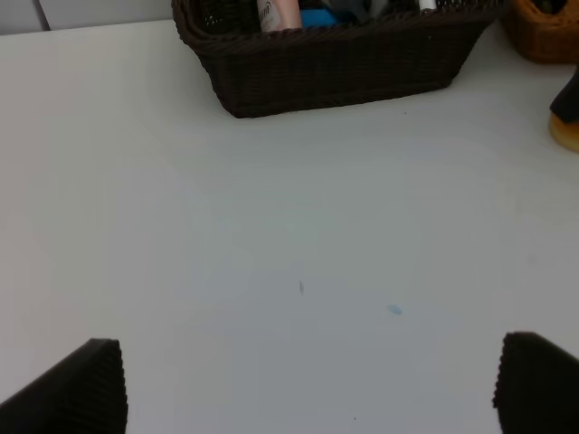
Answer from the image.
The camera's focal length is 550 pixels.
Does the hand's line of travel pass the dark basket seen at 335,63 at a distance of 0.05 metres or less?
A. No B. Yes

B

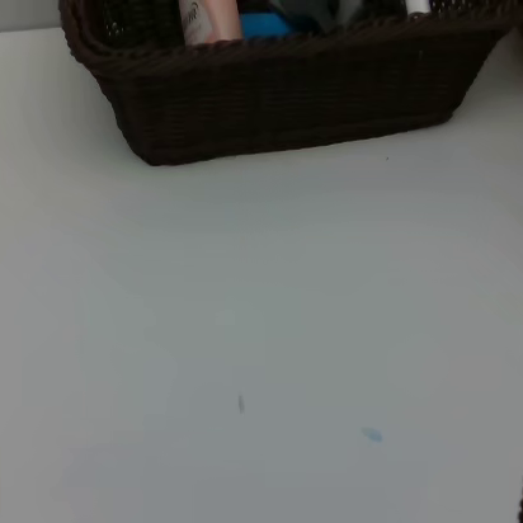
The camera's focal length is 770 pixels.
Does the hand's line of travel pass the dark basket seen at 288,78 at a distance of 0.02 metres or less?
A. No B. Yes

A

